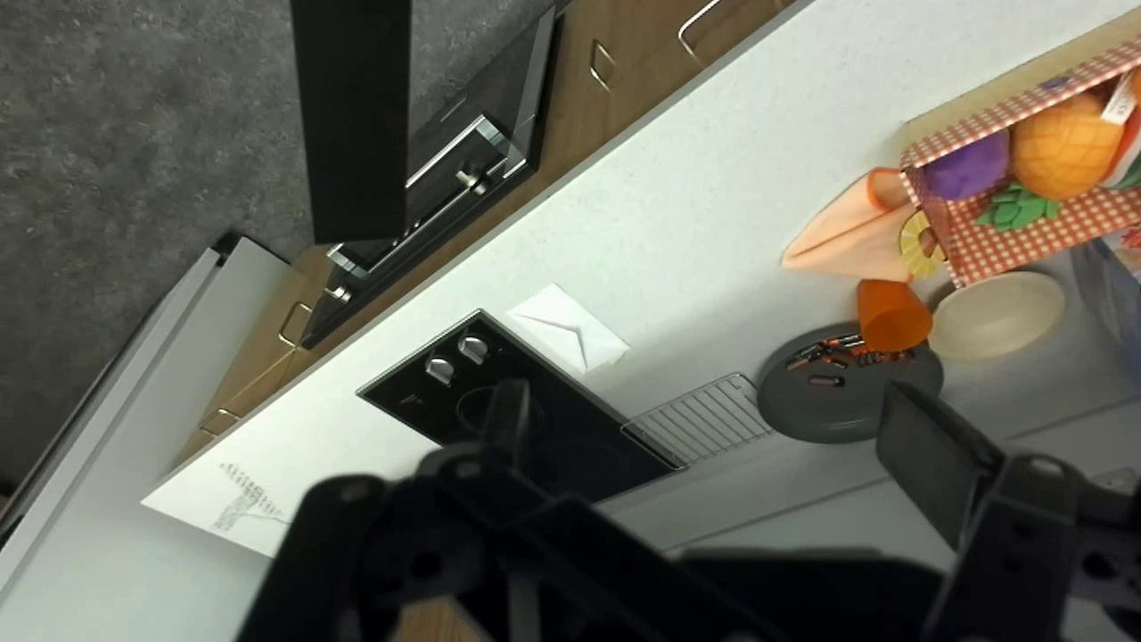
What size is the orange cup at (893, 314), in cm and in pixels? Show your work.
True span ≈ 8.7 cm
Opposite edges: (892, 280), (896, 353)
Span in the image = sqrt((896 - 892)^2 + (353 - 280)^2) = 73 px
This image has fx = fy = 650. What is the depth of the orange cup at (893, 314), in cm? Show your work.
Depth = focal length * true span / span in the image = 650 * 8.7 / 73 = 77.5 cm
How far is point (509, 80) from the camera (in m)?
1.198
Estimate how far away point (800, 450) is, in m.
1.078
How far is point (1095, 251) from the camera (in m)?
0.679
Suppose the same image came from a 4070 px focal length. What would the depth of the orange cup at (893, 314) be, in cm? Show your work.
Depth = focal length * true span / span in the image = 4070 * 8.7 / 73 = 485.1 cm
